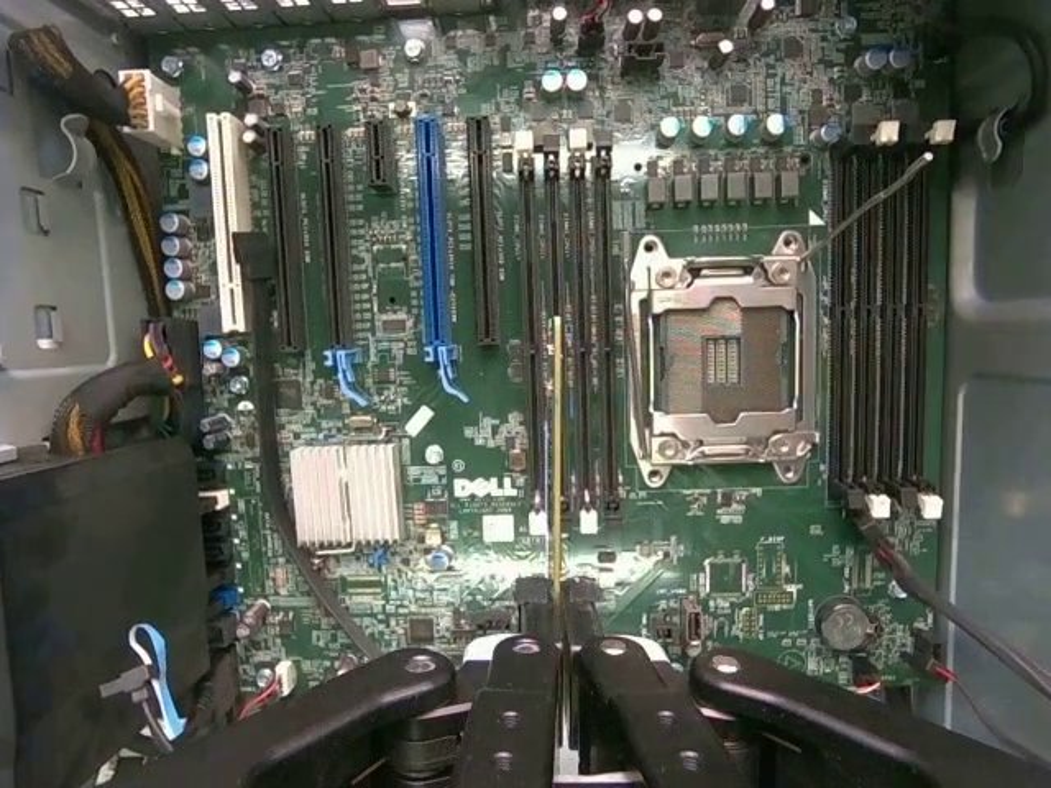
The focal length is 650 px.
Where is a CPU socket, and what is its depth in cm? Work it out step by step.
Location: (725, 327)
Endpoints: (720, 256), (725, 461)
Size in pixels = √((725 - 720)² + (461 - 256)²) = 205 px
True size ≈ 8.3 cm
Distance from the camera = focal length · true size / size in pixels = 650 · 8.3 / 205 = 26.3 cm
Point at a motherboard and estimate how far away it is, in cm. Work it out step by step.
Location: (588, 345)
Endpoints: (206, 343), (943, 343)
Size in pixels = 943 - 206 = 737 px
True size ≈ 30.4 cm
Distance from the camera = focal length · true size / size in pixels = 650 · 30.4 / 737 = 26.8 cm
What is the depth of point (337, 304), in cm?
26.3
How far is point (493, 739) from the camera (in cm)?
8.0
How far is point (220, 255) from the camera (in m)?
0.256
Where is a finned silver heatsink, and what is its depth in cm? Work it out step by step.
Location: (345, 485)
Endpoints: (292, 498), (402, 492)
Size in pixels = √((402 - 292)² + (498 - 492)²) = 110 px
True size ≈ 4.6 cm
Distance from the camera = focal length · true size / size in pixels = 650 · 4.6 / 110 = 27.2 cm
